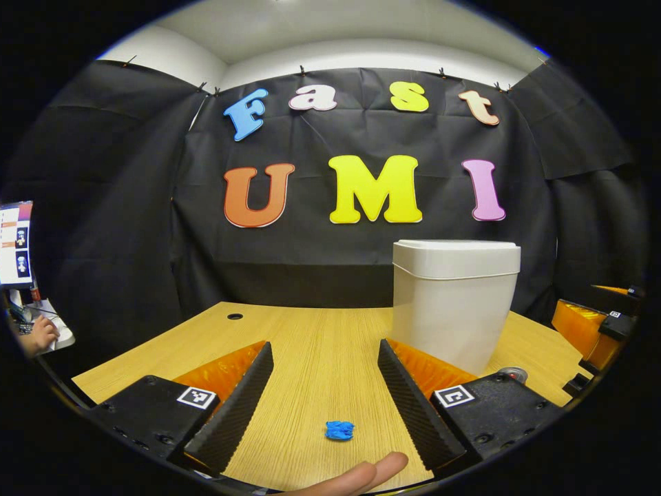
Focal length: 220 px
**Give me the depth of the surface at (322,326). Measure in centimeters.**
About 59.7 centimeters

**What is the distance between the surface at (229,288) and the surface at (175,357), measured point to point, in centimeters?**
About 47.6 centimeters

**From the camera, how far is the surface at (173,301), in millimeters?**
About 745 millimeters

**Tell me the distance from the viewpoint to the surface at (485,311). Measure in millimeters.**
About 259 millimeters

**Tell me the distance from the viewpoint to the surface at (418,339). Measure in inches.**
About 10.9 inches

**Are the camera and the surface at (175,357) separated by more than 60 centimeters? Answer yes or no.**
No

